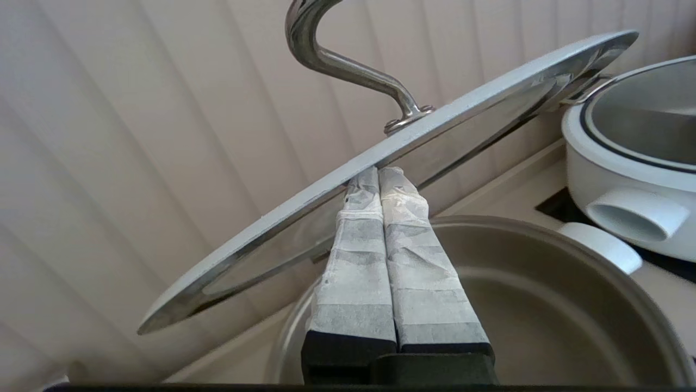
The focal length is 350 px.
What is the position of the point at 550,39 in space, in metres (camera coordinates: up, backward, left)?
(0.238, -0.518, -0.298)

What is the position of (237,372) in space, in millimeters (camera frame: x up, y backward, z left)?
(-226, -468, 145)

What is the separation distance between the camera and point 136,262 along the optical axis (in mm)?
424

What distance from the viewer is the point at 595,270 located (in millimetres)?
307

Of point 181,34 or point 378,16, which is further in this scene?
point 378,16

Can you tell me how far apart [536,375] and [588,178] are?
0.773 feet

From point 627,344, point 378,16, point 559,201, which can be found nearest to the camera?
point 627,344

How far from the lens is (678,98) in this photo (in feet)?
1.619

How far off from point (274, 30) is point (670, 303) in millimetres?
508

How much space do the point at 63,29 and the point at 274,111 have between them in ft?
0.645

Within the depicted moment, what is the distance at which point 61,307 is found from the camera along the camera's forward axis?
1.345ft

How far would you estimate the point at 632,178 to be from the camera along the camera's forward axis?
35.7 cm

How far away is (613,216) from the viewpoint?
386 mm

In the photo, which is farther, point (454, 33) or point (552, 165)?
point (552, 165)

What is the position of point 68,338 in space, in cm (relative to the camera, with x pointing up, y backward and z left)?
(-16.5, -42.7, 33.7)

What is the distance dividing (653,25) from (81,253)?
2.981ft

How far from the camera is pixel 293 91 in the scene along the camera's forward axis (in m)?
0.408

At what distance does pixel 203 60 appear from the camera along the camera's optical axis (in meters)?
0.358

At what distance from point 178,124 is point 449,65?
34.3 centimetres

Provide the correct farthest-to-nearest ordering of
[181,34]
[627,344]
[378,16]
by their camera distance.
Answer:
[378,16]
[181,34]
[627,344]

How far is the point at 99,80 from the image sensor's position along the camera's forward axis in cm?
33.2

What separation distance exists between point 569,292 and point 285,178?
0.338m

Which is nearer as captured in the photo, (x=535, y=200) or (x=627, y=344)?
(x=627, y=344)
